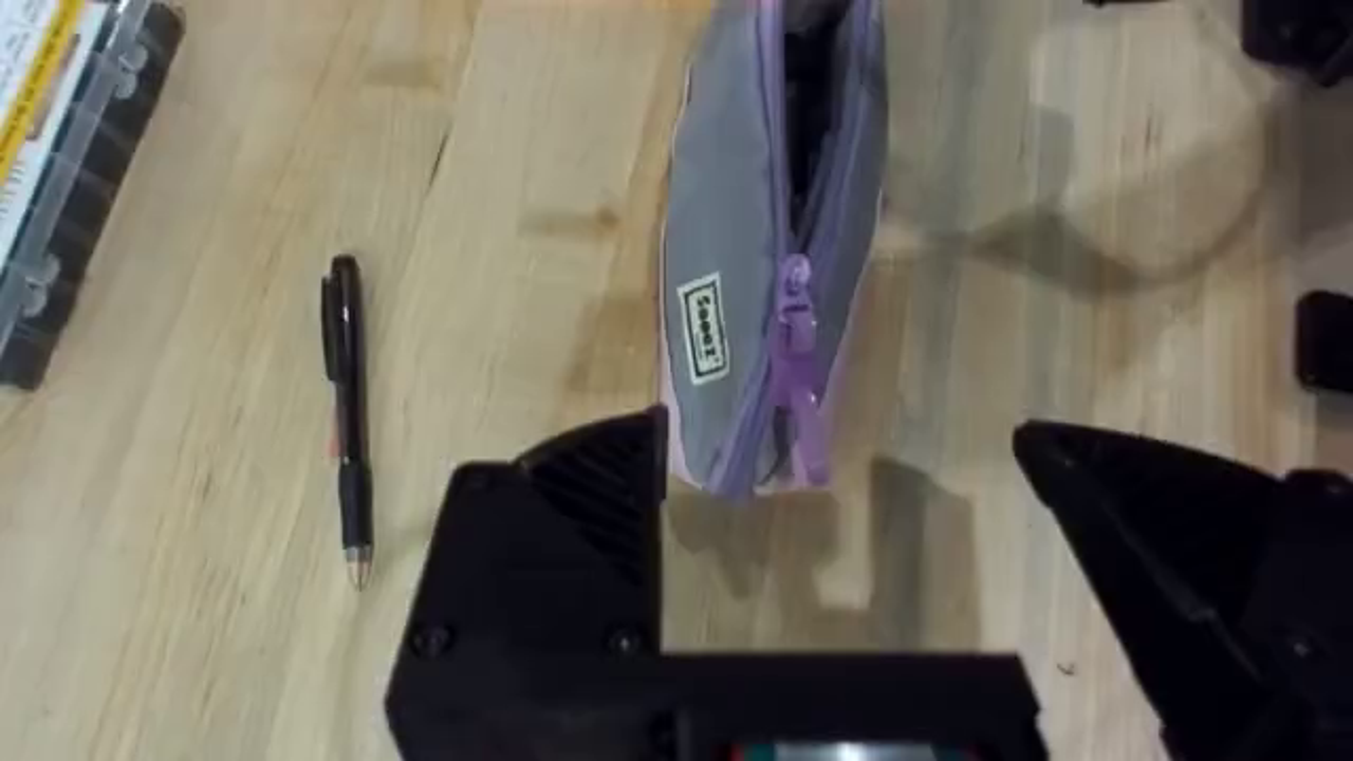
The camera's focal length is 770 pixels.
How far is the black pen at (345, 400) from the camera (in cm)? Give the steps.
Real span ≈ 14.3 cm
Endpoints: (338, 256), (356, 586)
Span in pixels = √((356 − 338)² + (586 − 256)²) = 330 px
Depth = focal length × real span ÷ span in pixels = 770 × 14.3 ÷ 330 = 33.4 cm
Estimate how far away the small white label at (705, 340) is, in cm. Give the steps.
Real span ≈ 3.9 cm
Endpoints: (698, 279), (711, 380)
Span in pixels = √((711 − 698)² + (380 − 279)²) = 102 px
Depth = focal length × real span ÷ span in pixels = 770 × 3.9 ÷ 102 = 29.4 cm
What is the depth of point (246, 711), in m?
0.305
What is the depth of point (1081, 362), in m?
0.353
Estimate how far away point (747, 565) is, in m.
0.325
